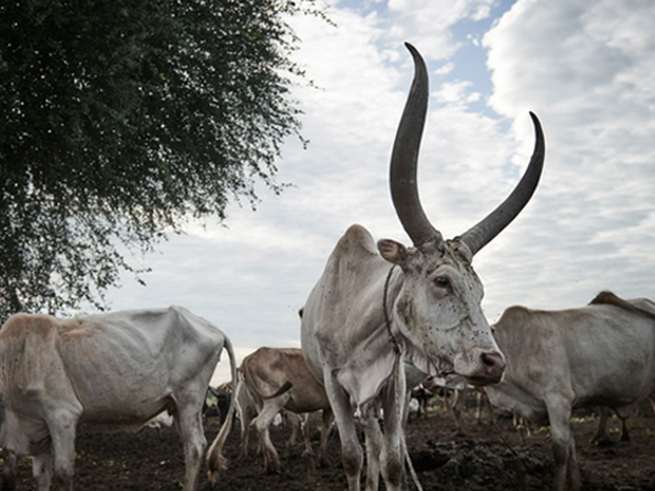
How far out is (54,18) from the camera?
10.3 meters

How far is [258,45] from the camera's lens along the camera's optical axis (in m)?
13.9

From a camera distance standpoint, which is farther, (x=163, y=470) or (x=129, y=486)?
(x=163, y=470)

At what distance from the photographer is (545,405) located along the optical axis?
25.7 ft

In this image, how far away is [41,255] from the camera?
1261 centimetres

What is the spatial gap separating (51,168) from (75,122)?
111 cm

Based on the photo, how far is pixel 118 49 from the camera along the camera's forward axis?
33.3ft

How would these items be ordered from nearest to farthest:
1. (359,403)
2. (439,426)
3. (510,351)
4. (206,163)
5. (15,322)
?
(359,403) → (15,322) → (510,351) → (206,163) → (439,426)

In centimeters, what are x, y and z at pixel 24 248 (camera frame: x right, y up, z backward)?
(-619, -5, -1224)

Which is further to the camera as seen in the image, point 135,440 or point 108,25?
point 135,440

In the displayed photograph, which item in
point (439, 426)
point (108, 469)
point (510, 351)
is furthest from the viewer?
point (439, 426)

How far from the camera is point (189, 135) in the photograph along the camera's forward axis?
44.1 ft

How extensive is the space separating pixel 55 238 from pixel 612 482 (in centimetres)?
1102

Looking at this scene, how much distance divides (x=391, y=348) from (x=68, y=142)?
7999mm

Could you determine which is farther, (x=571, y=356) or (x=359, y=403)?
(x=571, y=356)

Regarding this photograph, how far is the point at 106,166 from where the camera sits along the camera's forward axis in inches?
443

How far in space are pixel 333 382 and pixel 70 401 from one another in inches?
122

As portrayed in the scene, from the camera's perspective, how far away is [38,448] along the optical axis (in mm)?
6376

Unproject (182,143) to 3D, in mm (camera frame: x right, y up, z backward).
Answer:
(-3147, 2216, -13333)

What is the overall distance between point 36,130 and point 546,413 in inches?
376

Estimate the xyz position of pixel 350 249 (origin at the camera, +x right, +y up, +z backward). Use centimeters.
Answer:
(20, -4, -553)

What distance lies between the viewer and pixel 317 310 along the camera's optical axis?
17.2ft

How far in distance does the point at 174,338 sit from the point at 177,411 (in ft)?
2.89
